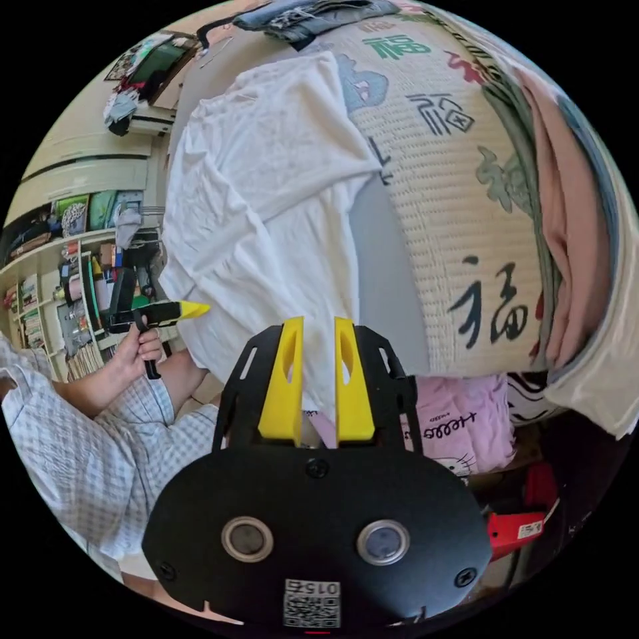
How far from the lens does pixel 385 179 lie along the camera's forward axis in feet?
0.52

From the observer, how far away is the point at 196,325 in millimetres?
380

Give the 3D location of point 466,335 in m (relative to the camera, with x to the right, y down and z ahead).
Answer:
(0.170, 0.011, 0.177)

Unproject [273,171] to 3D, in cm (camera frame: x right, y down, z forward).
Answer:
(-6.1, -20.3, 19.3)

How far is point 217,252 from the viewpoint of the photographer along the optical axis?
27.2 centimetres

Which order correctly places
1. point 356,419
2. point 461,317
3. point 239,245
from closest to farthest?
point 356,419
point 461,317
point 239,245

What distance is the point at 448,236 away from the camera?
0.505 feet

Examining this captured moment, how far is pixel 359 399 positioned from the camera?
0.227 feet

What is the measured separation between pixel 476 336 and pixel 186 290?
52.7 cm

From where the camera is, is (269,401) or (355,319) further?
(355,319)

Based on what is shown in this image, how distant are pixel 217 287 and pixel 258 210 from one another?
152mm

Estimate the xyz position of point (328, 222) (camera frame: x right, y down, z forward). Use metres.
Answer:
(0.010, -0.115, 0.190)

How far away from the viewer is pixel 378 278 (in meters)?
0.20

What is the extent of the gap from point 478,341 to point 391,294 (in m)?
0.12

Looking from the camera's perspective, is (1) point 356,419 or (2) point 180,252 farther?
(2) point 180,252

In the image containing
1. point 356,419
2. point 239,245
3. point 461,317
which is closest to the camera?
point 356,419

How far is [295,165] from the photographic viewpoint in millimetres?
180

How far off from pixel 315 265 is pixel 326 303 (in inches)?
1.84

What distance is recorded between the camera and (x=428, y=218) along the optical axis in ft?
0.52

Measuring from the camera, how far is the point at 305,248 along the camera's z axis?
213 millimetres

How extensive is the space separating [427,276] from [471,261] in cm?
5.3

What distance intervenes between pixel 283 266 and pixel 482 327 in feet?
0.84

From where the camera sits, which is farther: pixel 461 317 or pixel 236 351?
pixel 236 351
